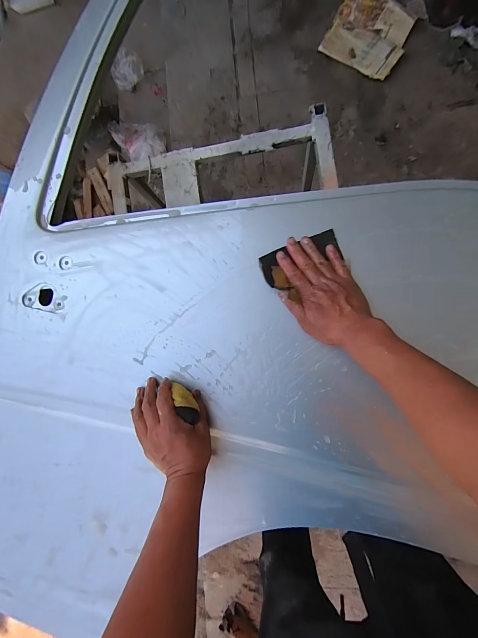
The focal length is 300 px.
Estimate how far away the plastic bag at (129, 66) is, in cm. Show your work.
Endpoints: (124, 47), (124, 91)
Actual size ≈ 21.4 cm
Size in the image = 91 - 47 = 44 px
Distance = focal length * actual size / size in the image = 300 * 21.4 / 44 = 145.9 cm
